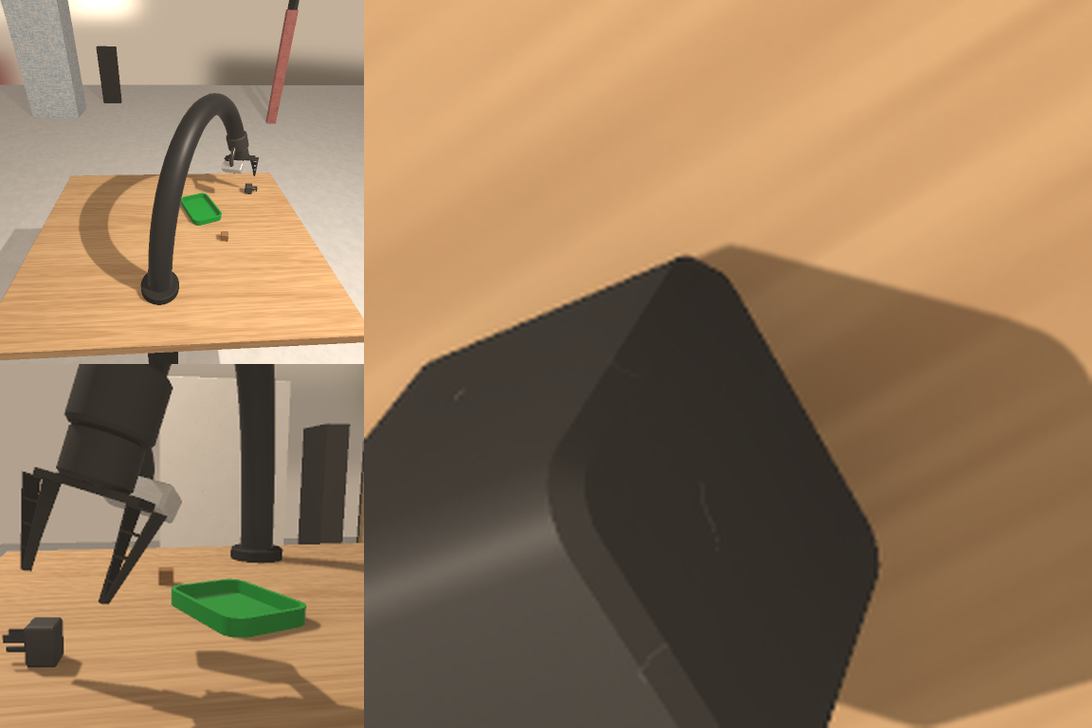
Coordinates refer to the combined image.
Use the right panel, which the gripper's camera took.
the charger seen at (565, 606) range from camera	11 centimetres
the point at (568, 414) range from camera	11 centimetres
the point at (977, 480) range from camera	14 centimetres
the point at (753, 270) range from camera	13 centimetres
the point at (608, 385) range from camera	12 centimetres
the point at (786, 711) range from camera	12 centimetres
